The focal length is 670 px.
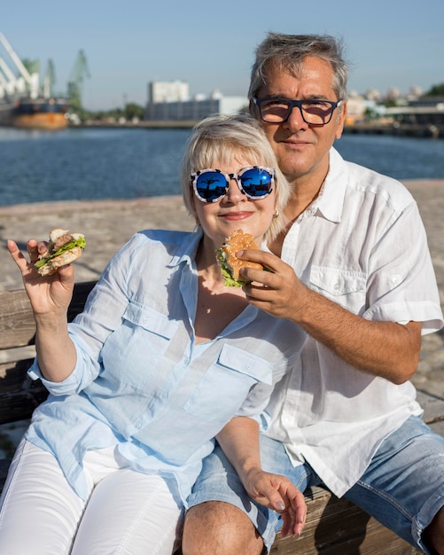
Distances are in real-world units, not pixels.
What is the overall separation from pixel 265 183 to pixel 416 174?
4193 centimetres

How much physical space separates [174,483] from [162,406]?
27cm

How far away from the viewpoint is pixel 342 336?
223 centimetres

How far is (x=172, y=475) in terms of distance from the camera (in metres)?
2.32

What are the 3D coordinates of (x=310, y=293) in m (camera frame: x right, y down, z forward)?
(0.29, 0.05, 2.15)

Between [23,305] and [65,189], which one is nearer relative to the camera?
[23,305]

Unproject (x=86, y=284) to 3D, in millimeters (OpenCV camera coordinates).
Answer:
(-606, 30, 2977)

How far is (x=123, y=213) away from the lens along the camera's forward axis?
13.1m

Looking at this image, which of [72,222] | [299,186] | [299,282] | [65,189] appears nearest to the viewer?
[299,282]

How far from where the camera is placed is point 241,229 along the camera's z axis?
239 centimetres

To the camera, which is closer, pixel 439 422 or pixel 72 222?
pixel 439 422

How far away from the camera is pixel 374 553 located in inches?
112

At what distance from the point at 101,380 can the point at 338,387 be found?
0.90m

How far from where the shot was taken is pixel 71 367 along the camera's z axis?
2.36 meters

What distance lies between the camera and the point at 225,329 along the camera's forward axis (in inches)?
95.0

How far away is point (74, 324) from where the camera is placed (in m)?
2.52

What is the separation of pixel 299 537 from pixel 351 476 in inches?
12.4

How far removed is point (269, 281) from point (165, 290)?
64cm

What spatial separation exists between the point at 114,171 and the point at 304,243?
132ft

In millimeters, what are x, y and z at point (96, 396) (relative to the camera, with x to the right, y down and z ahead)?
(-468, 444, 2480)

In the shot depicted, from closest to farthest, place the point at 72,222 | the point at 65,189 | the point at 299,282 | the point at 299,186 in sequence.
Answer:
the point at 299,282, the point at 299,186, the point at 72,222, the point at 65,189

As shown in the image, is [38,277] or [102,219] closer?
[38,277]

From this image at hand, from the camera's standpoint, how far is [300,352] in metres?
2.54
